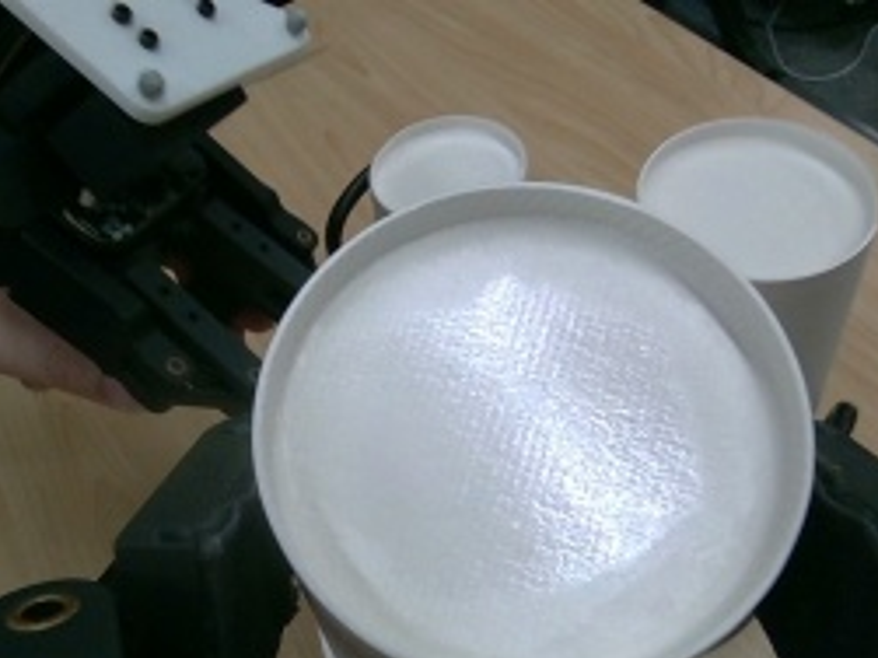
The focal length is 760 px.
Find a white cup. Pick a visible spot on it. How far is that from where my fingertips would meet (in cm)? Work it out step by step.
Where the fingertips would meet: at (513, 463), depth ~ 11.2 cm
White cup: at (456, 152), depth ~ 26.9 cm
Forward = object depth - fingertip depth = 26.9 - 11.2 = 15.7 cm
Right of the fingertips ~ -0.8 cm
Down from the fingertips ~ -10.1 cm
Distance = sqrt(forward**2 + right**2 + down**2) = sqrt(15.7**2 + (-0.8)**2 + (-10.1)**2) = 18.7 cm
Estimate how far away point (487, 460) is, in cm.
7.9
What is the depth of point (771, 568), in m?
0.069
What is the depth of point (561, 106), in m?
0.501
